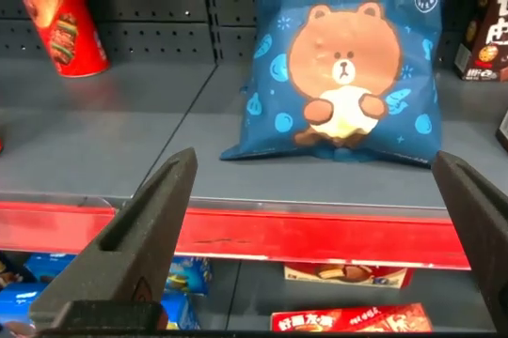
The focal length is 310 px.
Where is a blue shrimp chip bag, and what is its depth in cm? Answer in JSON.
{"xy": [343, 101], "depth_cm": 23.2}
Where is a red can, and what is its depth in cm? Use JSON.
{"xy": [61, 17], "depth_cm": 36.9}
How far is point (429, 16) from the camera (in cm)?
23.8
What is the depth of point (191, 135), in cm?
31.1
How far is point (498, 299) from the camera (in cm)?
8.3
